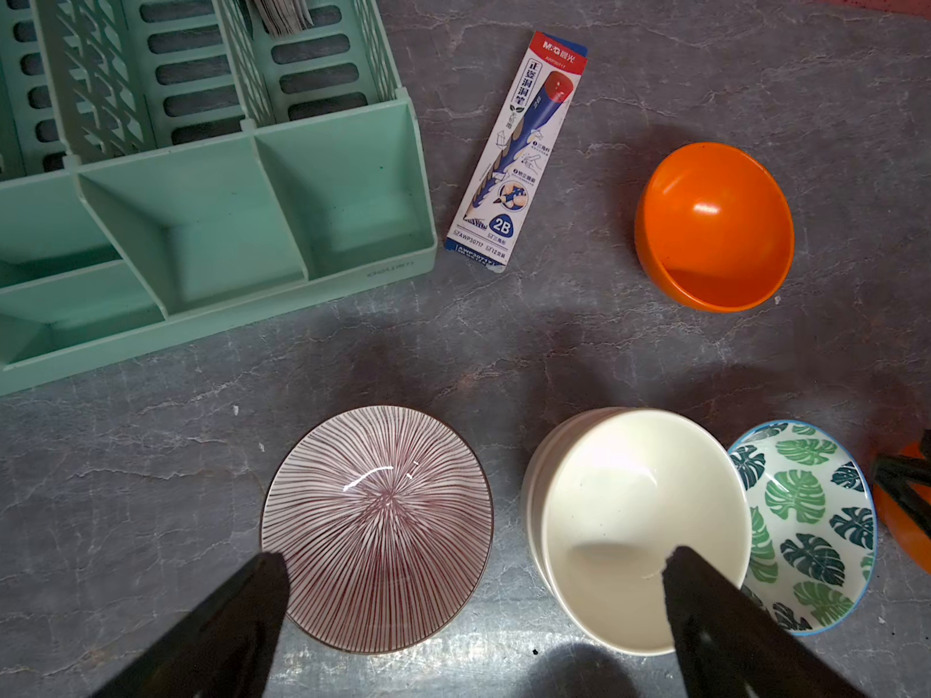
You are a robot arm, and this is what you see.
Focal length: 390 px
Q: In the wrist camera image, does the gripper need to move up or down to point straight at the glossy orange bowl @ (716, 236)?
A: Up
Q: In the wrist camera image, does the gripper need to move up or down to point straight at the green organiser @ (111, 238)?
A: Up
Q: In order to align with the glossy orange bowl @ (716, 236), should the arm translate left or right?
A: Right
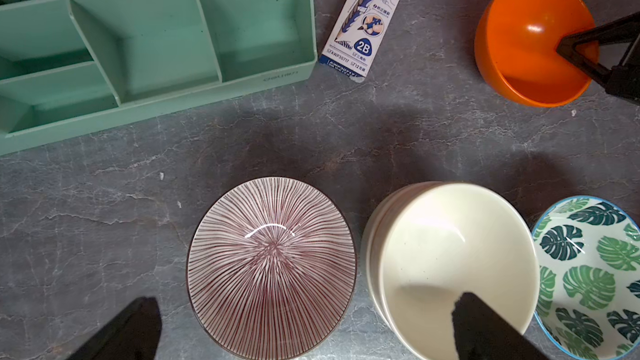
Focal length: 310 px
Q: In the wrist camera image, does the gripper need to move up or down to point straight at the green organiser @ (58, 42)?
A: Up
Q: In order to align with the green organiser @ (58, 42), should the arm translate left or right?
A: Left
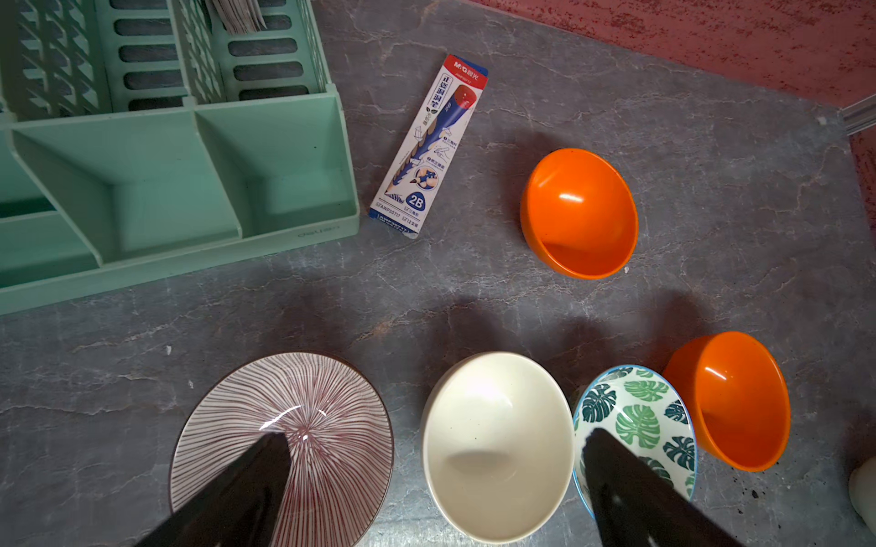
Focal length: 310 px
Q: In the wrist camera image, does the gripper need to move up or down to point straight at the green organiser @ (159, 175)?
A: Up
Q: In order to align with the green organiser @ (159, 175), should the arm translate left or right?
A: Left
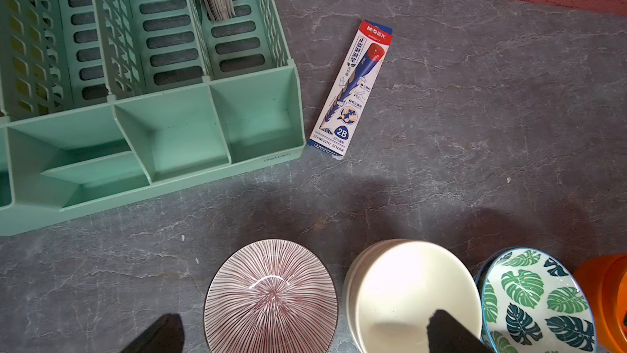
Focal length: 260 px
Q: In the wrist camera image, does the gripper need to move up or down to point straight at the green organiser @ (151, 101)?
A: Up
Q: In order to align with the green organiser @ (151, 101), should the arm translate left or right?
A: Left
